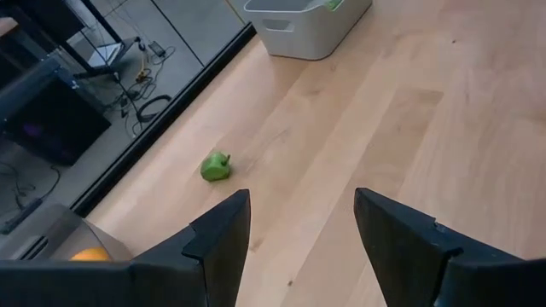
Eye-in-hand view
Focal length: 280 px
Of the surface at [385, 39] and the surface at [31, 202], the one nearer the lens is the surface at [385, 39].
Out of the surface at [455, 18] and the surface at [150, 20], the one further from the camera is the surface at [150, 20].
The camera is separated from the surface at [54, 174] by 2.09 meters.
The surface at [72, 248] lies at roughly 0.31 meters from the camera.
